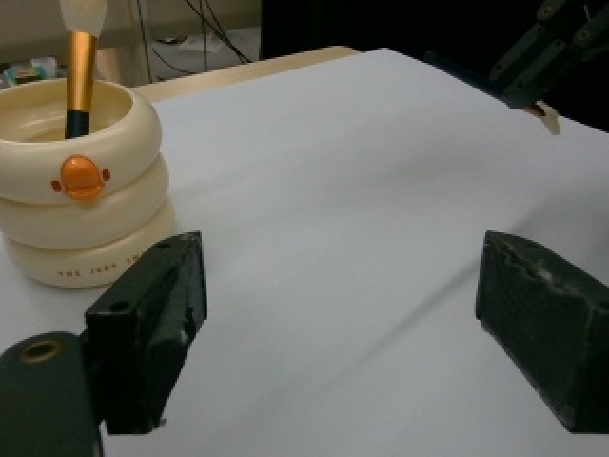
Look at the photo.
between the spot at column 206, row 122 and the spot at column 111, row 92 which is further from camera The spot at column 206, row 122.
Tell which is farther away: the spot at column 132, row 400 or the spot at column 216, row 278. The spot at column 216, row 278.
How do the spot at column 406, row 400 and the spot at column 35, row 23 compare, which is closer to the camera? The spot at column 406, row 400.
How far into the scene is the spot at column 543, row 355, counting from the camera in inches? Around 3.0 inches.
